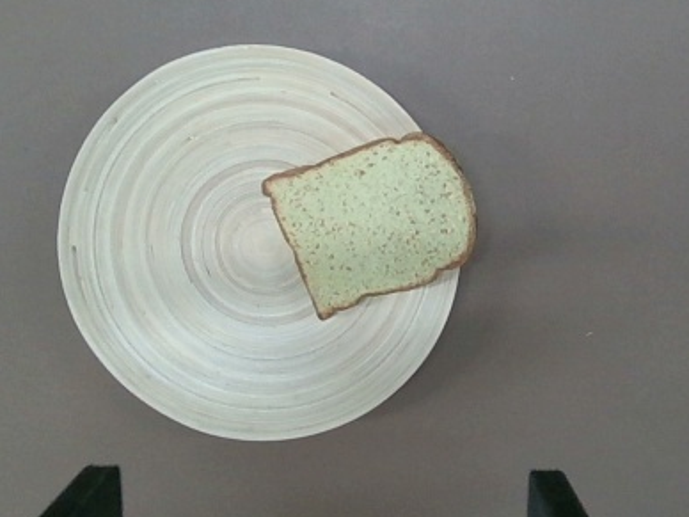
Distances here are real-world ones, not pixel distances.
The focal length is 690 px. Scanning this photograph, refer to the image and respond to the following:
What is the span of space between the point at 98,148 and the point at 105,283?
4.08 inches

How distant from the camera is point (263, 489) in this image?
1.965 ft

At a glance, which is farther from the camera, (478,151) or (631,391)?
(631,391)

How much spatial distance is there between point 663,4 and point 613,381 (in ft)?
0.975

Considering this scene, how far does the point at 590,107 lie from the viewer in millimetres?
512

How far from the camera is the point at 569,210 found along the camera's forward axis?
53.1 cm

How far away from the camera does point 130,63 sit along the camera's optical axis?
1.726 feet

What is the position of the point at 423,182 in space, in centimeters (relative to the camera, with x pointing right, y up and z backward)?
(5.5, 5.3, -47.6)

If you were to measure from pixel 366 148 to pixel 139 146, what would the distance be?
168 millimetres

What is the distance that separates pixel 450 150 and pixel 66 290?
31.1 centimetres

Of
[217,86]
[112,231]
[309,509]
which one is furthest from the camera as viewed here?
[309,509]

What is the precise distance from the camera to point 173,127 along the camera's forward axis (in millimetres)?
505

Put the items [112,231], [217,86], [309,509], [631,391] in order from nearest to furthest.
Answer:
[217,86] < [112,231] < [631,391] < [309,509]

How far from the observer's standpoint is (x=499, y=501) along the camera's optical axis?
589 millimetres

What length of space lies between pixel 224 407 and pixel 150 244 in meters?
0.140

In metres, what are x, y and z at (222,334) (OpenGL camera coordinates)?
(-0.095, -0.059, -0.549)

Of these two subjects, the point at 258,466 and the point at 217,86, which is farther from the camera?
the point at 258,466

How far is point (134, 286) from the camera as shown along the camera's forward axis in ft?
1.761

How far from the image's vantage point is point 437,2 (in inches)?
19.79

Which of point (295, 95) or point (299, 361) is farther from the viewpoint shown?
point (299, 361)

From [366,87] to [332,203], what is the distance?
0.282 feet

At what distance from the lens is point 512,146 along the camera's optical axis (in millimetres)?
523

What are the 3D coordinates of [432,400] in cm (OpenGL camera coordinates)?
(7.3, -11.7, -57.4)
